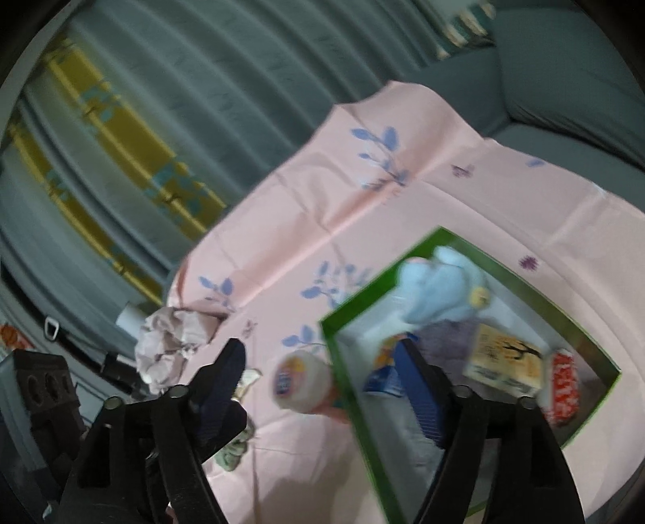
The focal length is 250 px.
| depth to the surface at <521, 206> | 28.3 centimetres. |
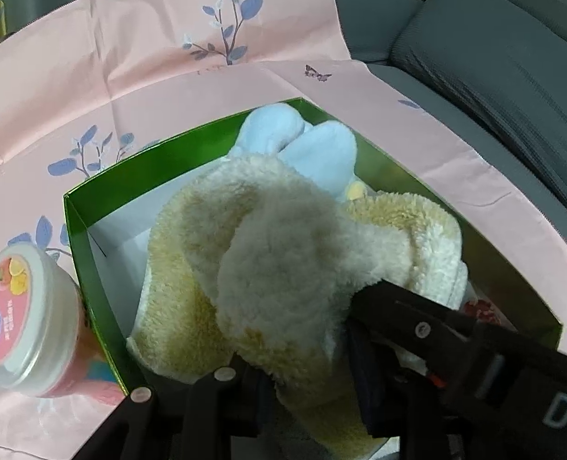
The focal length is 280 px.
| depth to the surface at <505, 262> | 13.2 centimetres. |
